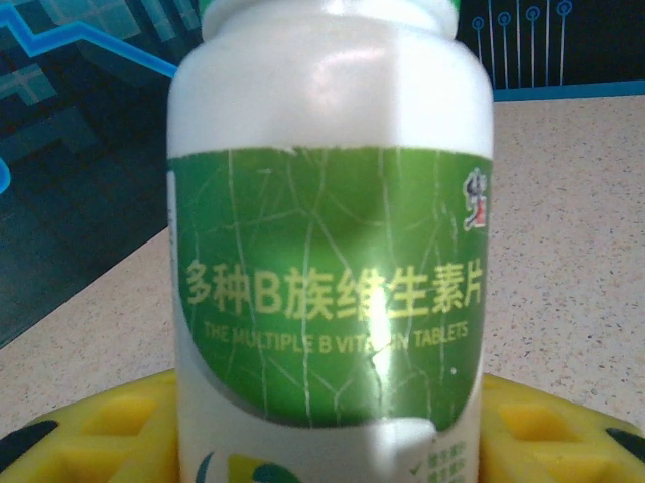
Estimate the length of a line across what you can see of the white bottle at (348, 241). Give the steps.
Actual size ≈ 4.3 cm
Opposite edges: (170, 241), (487, 241)
Size in the image = 487 − 170 = 317 px
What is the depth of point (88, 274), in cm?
49.5
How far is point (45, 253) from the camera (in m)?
0.46
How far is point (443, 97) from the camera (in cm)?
4.7
